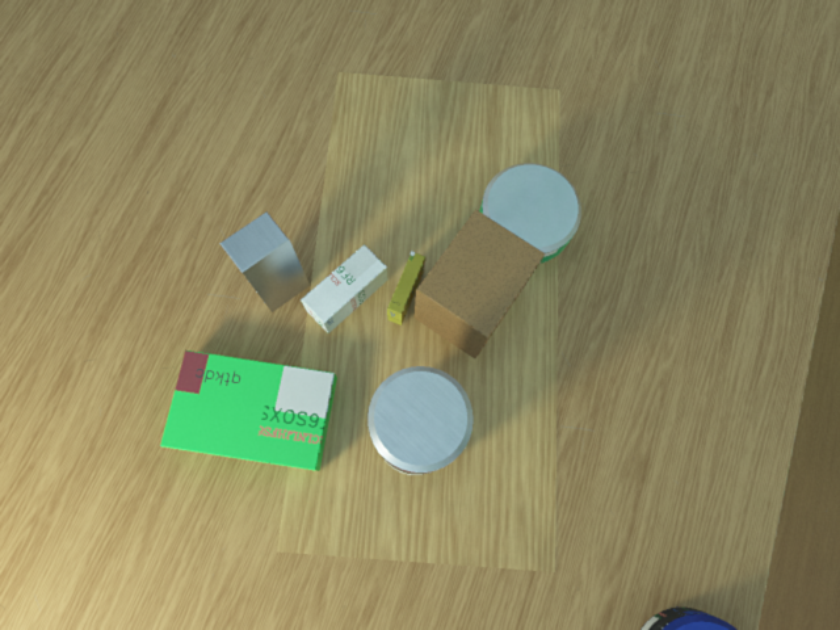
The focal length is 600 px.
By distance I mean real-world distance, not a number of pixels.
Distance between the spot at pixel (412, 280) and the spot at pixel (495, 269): 7.5 centimetres
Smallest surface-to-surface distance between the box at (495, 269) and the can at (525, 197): 0.9 centimetres
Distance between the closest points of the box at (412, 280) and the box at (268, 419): 6.5 centimetres
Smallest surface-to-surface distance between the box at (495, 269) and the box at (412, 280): 0.7 centimetres
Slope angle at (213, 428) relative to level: 0°
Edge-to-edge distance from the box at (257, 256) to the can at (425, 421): 12.3 centimetres
